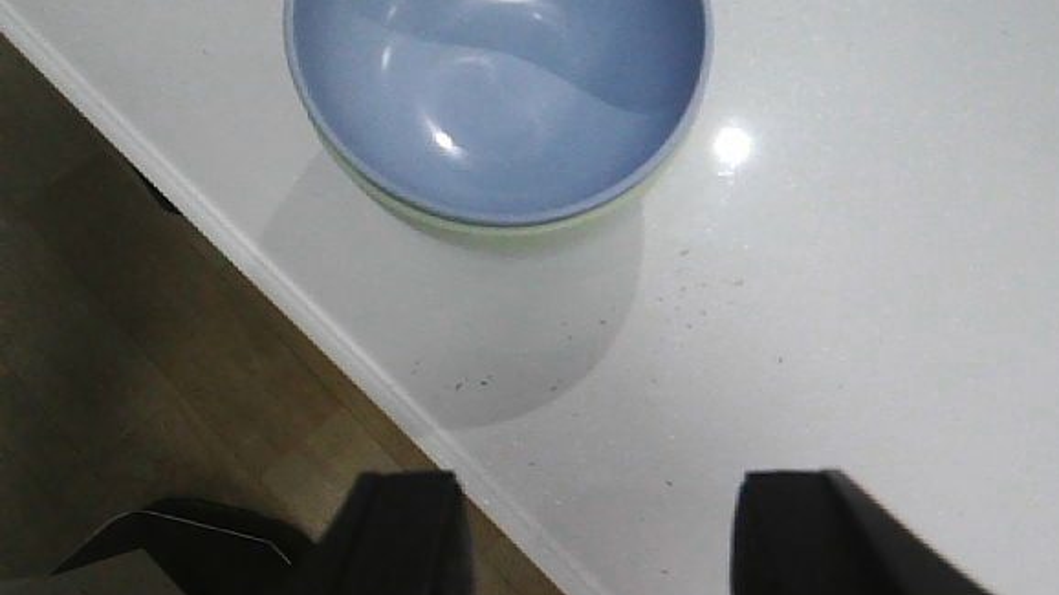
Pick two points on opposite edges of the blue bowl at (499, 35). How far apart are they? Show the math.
Actual size: about 13.3 cm
Edges: (288, 53), (706, 53)
Size in pixels = 706 - 288 = 418 px
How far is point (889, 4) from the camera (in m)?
0.394
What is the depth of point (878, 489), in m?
0.315
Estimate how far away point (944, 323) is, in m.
0.339
